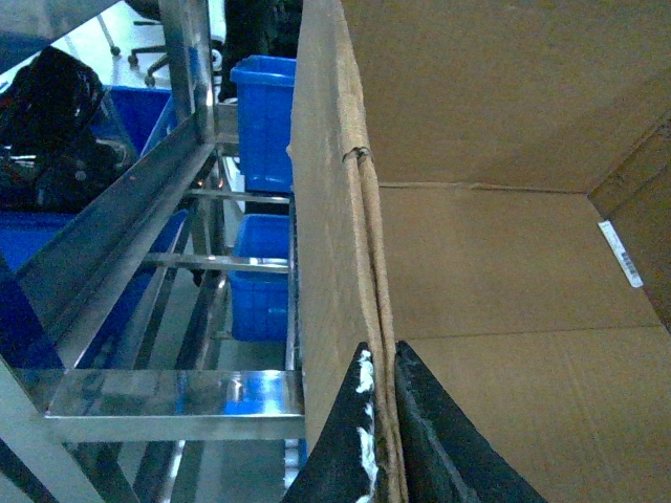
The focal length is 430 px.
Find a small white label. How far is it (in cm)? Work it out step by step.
Location: (621, 255)
Endpoints: (603, 221), (639, 287)
Span in the image = sqrt((639 - 603)**2 + (287 - 221)**2) = 75 px
True span ~ 6.8 cm
Distance = focal length * true span / span in the image = 430 * 6.8 / 75 = 39.0 cm
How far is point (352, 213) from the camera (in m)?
0.10
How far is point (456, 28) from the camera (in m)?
0.26
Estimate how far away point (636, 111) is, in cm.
33.3
